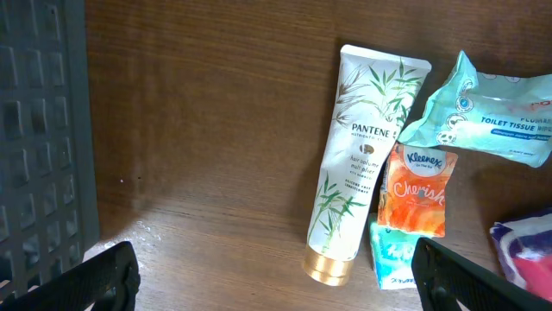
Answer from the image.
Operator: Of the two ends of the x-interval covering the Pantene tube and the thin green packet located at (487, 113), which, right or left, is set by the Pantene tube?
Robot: left
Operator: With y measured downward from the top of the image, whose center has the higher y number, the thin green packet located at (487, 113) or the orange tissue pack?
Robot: the orange tissue pack
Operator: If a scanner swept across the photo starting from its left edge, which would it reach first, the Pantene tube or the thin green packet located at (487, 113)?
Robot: the Pantene tube
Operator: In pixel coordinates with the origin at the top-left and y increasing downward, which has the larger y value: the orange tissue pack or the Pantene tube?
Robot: the orange tissue pack
